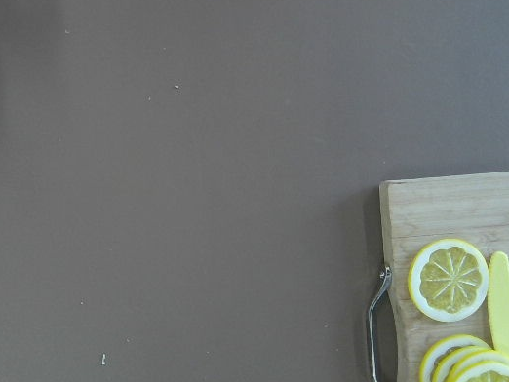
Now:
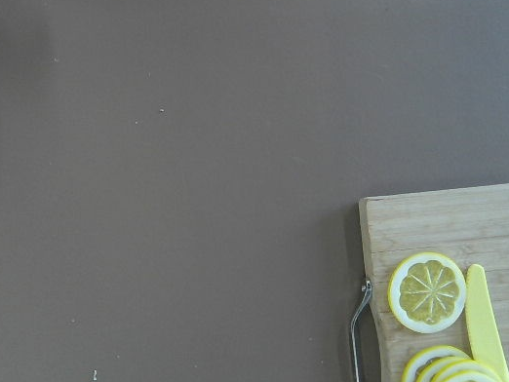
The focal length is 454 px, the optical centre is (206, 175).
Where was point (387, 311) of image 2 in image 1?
[407, 298]
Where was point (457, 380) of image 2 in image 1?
[478, 370]
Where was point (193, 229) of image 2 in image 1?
[207, 211]
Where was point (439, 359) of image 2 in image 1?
[459, 348]
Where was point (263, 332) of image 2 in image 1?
[278, 318]
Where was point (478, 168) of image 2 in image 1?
[503, 152]
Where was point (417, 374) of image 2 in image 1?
[436, 364]
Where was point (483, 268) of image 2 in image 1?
[506, 256]
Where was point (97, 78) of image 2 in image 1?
[110, 52]
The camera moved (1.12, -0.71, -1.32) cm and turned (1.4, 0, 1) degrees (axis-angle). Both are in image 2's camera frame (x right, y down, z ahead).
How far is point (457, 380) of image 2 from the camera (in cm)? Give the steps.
Match in image 1: (478, 370)
Lens distortion: small
Without the rotation = (478, 370) rotated by (-1.4, 0, -1) degrees = (484, 378)
Parallax in x = 484 − 457 = 27 px
Pixels from centre = 484 − 206 = 278 px
Depth = (focal length × move right − pixels from centre × move ahead) ÷ parallax = (454 × 1.12 − 278 × (-1.32)) ÷ 27 = (508.48 − (-366.96)) ÷ 27 = 875.44 ÷ 27 = 32.4 cm
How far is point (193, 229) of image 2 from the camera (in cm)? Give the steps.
Match in image 1: (207, 211)
Lens distortion: small
Without the rotation = (207, 211) rotated by (-1.4, 0, -1) degrees = (208, 222)
Parallax in x = 208 − 193 = 15 px
Pixels from centre = 208 − 206 = 2 px
Depth = (focal length × move right − pixels from centre × move ahead) ÷ parallax = (454 × 1.12 − 2 × (-1.32)) ÷ 15 = (508.48 − (-2.64)) ÷ 15 = 511.12 ÷ 15 = 34.1 cm
